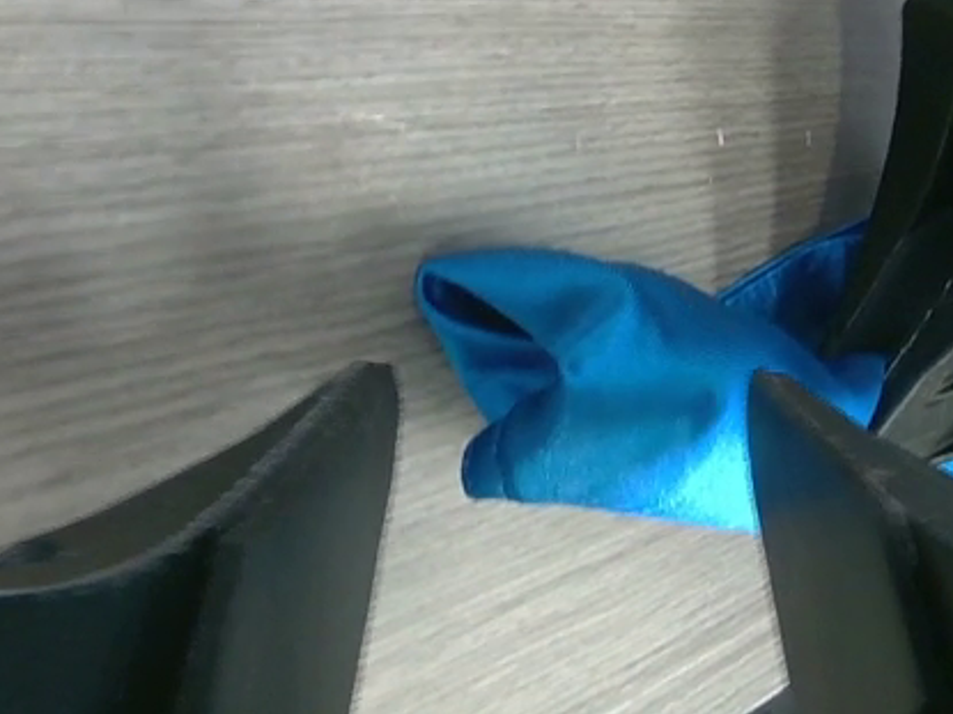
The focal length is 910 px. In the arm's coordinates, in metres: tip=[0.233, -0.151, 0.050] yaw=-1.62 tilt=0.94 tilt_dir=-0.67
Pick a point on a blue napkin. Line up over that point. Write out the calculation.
Blue napkin: at (605, 375)
Where the gripper would land: (473, 359)
Gap right in the image ≈ 0.016 m
Gap up in the image ≈ -0.001 m
Image right, in the arm's axes = (cos(yaw), sin(yaw)) = (cos(-1.62), sin(-1.62)) = (-0.049, -0.999)
Image up, in the arm's axes = (-sin(yaw), cos(yaw)) = (0.999, -0.049)
Move = gap right · image right + gap up · image up = 0.016 · (-0.049, -0.999) + (-0.001) · (0.999, -0.049) = (-0.002, -0.016) m
Target = tip + move = (0.233, -0.151) + (-0.002, -0.016) = (0.231, -0.167) m
Distance to move = √((-0.002)² + (-0.016)²) = 0.016 m
Lined up before the move (within 0.02 m)? 0.016 < 0.02, so yes
